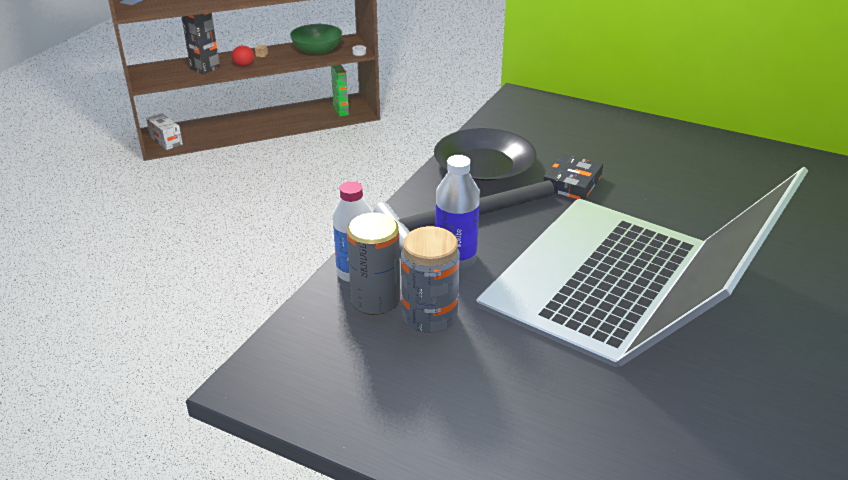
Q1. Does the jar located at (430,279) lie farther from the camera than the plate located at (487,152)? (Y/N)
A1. N

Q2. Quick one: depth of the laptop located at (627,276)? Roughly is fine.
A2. That's 116 cm.

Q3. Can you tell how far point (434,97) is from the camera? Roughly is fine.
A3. Around 342 cm.

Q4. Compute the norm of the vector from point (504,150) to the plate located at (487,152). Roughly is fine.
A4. Roughly 3 cm in a straight line.

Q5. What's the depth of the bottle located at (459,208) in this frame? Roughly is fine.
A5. Somewhere near 113 cm.

